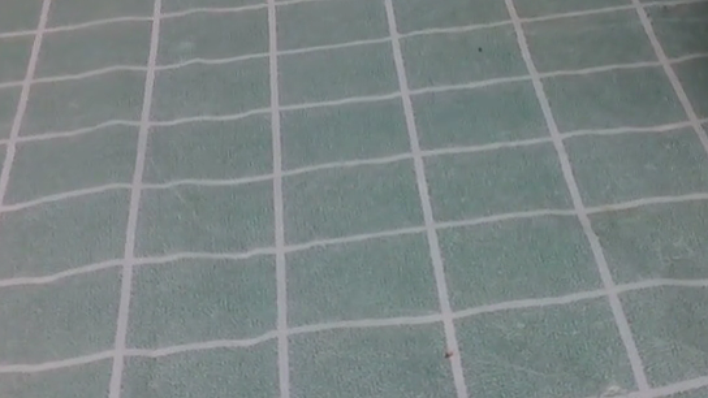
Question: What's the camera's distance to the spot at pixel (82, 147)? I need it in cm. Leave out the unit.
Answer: 42.2

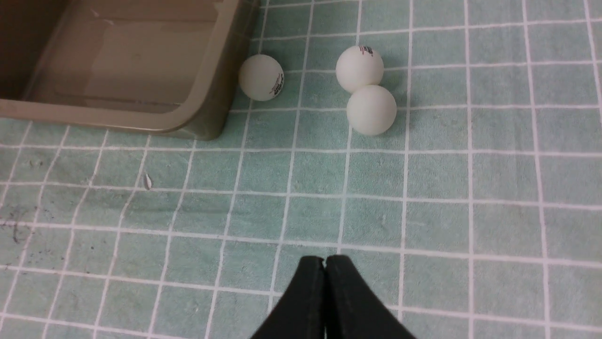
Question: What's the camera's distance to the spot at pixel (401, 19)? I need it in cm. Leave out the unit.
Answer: 39.9

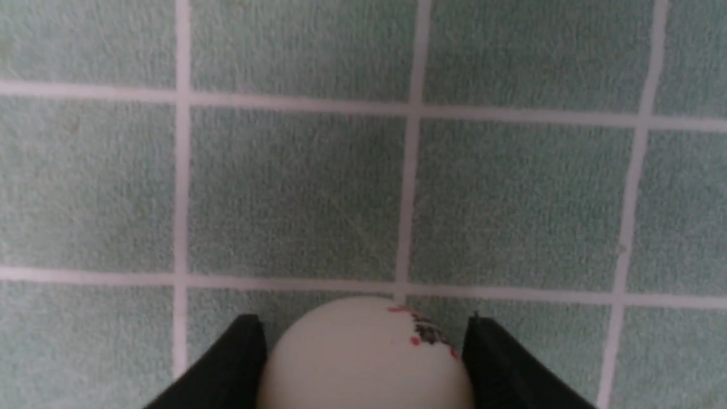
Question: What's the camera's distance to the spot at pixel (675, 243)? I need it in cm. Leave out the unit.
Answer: 12.9

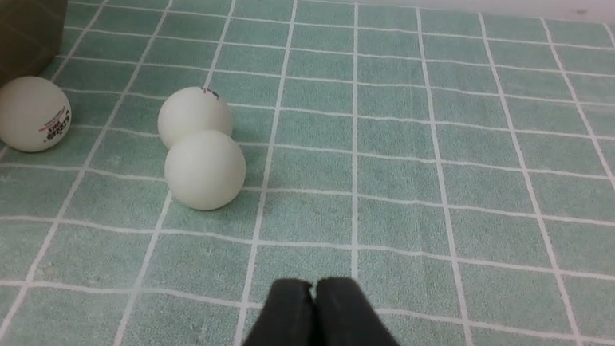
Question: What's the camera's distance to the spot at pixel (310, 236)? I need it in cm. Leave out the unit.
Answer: 35.3

